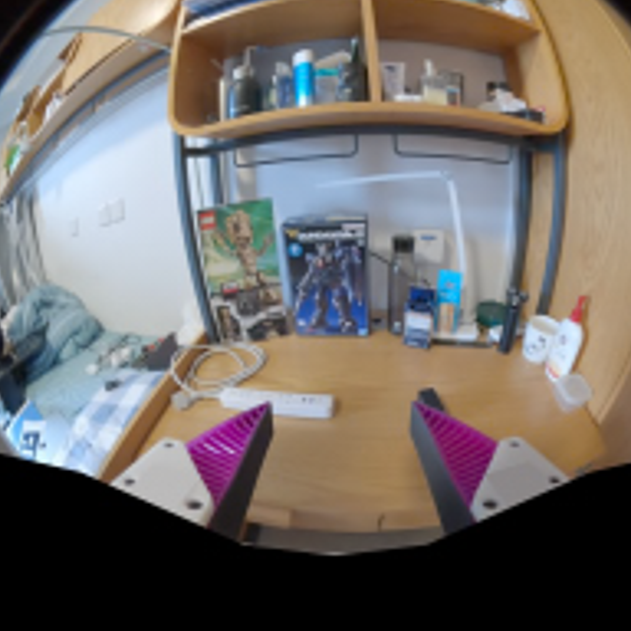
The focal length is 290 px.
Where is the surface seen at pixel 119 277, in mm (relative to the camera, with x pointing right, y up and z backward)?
(-864, 146, -1036)

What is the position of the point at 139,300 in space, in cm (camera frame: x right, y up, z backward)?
(-75.8, 4.9, -106.6)

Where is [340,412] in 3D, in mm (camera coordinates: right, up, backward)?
(45, -185, -526)

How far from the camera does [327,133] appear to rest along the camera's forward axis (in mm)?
547

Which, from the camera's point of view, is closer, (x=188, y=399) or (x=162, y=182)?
(x=188, y=399)

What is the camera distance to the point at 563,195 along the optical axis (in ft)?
1.325

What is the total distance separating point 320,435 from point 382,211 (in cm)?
58.9

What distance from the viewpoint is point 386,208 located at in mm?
735

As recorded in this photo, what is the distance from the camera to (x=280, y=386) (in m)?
0.607

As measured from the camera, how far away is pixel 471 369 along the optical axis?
0.569 metres

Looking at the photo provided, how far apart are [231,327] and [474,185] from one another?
776 millimetres

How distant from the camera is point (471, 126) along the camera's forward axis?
1.444 feet

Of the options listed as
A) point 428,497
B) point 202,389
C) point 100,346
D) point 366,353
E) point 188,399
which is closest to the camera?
point 428,497

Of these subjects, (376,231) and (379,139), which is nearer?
(379,139)

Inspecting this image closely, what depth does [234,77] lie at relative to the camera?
41.6cm

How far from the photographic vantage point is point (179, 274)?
0.963 metres

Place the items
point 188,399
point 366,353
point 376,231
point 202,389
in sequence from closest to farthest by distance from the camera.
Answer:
point 188,399 < point 202,389 < point 366,353 < point 376,231

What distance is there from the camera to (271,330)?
0.768 m

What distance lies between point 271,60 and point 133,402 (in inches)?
38.32

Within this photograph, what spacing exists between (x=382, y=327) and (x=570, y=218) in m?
0.574

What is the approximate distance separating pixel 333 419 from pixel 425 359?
0.875 feet

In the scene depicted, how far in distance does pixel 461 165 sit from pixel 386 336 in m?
0.517

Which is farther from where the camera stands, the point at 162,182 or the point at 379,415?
the point at 162,182
